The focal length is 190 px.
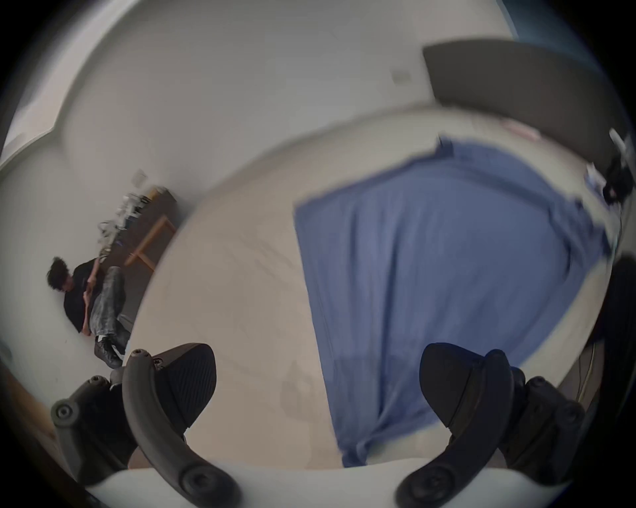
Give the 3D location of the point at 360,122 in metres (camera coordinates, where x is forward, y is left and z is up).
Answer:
(0.965, -0.261, 0.824)

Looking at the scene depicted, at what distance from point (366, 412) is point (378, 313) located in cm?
12.5

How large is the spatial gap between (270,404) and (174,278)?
1.839 feet

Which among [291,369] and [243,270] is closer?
[291,369]

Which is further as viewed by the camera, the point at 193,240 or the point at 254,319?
the point at 193,240

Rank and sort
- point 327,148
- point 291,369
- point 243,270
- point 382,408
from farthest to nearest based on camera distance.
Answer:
point 327,148
point 243,270
point 291,369
point 382,408

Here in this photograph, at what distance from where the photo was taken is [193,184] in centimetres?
118.5

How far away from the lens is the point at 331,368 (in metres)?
0.207

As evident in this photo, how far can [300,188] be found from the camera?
0.566m

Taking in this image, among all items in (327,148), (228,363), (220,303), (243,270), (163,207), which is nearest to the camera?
(228,363)

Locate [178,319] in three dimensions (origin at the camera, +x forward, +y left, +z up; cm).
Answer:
(37.8, 35.9, -16.7)

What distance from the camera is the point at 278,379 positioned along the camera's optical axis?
21.7cm

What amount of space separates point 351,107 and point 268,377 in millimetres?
1463

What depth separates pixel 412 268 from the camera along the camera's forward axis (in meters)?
0.252

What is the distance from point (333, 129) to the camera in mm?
1036

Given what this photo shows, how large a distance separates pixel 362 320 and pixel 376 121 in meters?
1.114

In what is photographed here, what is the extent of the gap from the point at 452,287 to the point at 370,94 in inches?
54.97

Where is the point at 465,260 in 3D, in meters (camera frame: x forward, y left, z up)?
(0.219, -0.214, -0.009)

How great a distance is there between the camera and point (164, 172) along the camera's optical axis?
105.0 centimetres

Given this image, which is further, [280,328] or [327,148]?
[327,148]

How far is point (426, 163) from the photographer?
0.416 meters

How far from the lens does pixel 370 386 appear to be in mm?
176

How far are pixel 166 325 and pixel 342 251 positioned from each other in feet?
1.639
